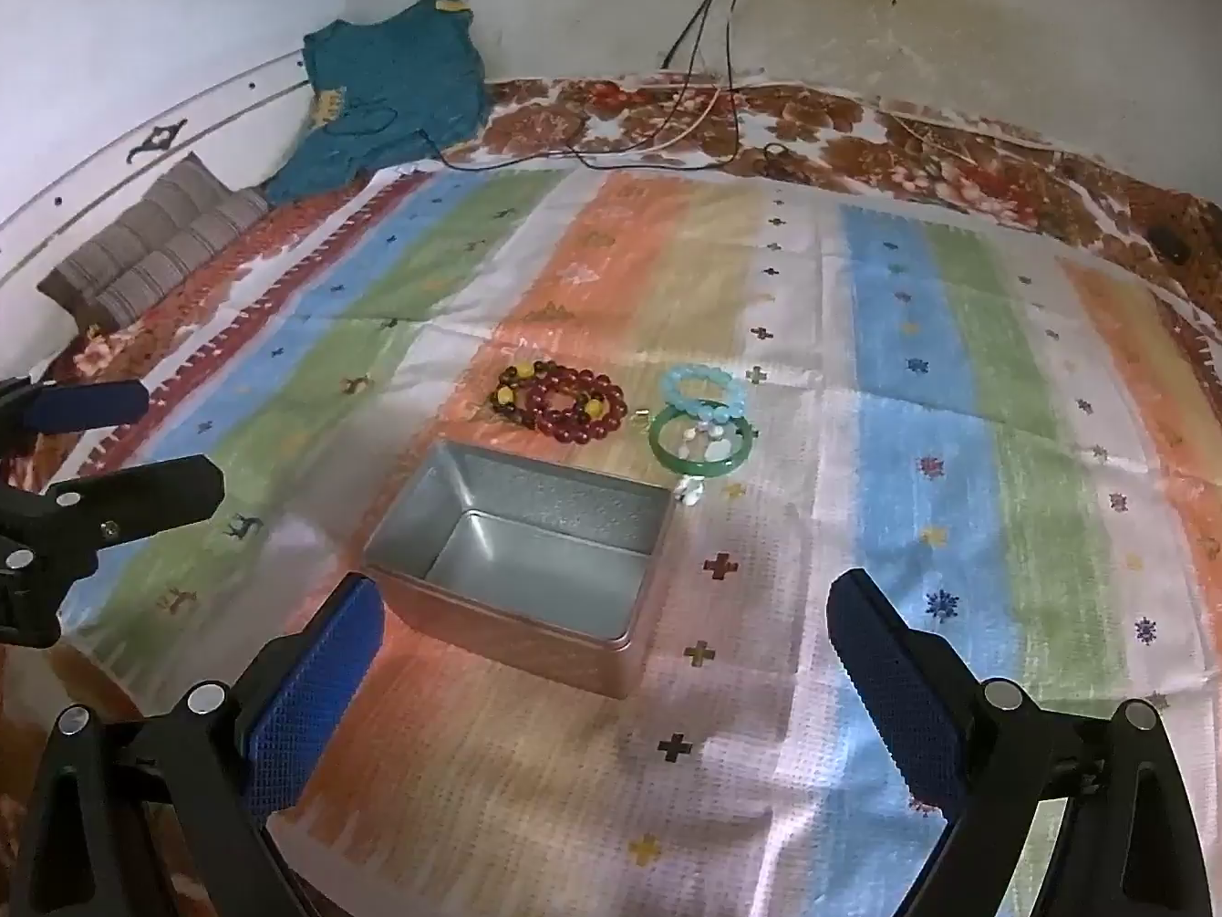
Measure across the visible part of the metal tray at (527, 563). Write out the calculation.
True span ≈ 11.0 cm
Opposite edges: (493, 659), (540, 461)
Apparent span = √((540 − 493)² + (659 − 461)²) = 204 px
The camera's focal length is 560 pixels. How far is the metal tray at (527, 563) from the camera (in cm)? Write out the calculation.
Distance = focal length × true span ÷ apparent span = 560 × 11.0 ÷ 204 = 30.2 cm
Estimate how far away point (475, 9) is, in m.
0.955
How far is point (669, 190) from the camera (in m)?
0.692
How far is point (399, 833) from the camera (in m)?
0.202
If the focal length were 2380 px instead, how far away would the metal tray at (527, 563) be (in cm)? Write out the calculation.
Distance = focal length × true span ÷ apparent span = 2380 × 11.0 ÷ 204 = 128.3 cm
